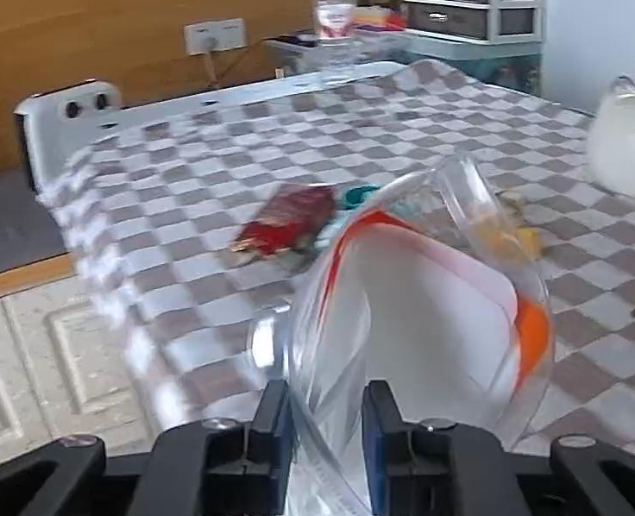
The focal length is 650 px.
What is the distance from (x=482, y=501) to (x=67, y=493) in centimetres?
5.5

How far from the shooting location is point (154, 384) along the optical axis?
1.319 feet

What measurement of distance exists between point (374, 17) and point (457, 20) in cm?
31.4

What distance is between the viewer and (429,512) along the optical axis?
0.102 meters

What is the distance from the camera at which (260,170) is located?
0.724 meters

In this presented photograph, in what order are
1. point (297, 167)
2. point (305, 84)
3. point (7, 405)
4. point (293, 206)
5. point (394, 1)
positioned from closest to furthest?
point (293, 206) < point (297, 167) < point (305, 84) < point (7, 405) < point (394, 1)

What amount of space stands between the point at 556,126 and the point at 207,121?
0.479m

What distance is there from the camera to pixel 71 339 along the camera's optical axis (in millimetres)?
1200

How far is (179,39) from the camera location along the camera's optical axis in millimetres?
1631

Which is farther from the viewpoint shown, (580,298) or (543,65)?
(543,65)

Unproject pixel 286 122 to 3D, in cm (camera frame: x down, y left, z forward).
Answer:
(-19.0, 4.3, 89.0)

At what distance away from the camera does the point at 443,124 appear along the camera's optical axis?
83.9 centimetres

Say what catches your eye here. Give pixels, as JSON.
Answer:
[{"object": "clear orange-edged plastic bag", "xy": [416, 307]}]

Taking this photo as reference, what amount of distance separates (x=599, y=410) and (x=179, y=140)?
0.666 metres

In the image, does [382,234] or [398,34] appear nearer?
[382,234]

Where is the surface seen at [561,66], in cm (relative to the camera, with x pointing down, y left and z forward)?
(-48.9, -62.2, 151.4)

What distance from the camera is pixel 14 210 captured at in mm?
1268

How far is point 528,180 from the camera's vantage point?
0.647m
